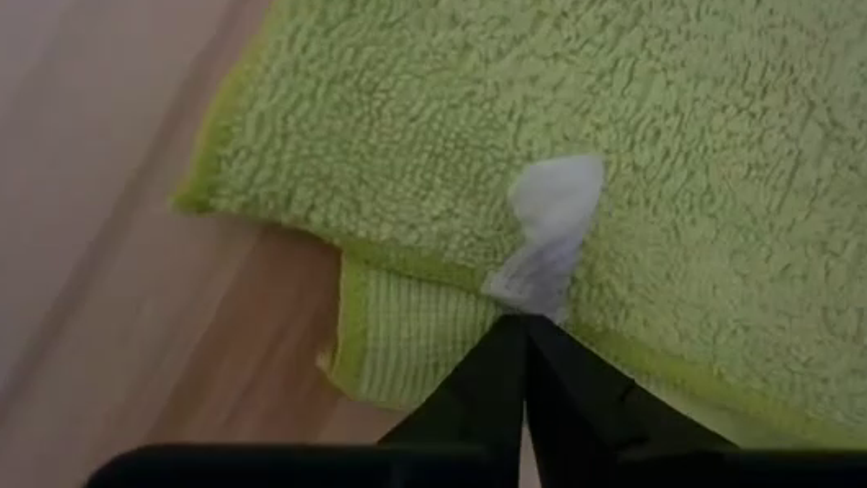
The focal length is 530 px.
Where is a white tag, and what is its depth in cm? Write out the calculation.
Location: (517, 289)
Endpoints: (521, 312), (566, 156)
Apparent size = sqrt((566 - 521)**2 + (312 - 156)**2) = 162 px
Real size ~ 3.1 cm
Depth = focal length * real size / apparent size = 530 * 3.1 / 162 = 10.1 cm
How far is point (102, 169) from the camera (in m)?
0.083
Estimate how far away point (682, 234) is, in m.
0.107
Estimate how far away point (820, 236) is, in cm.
11.2
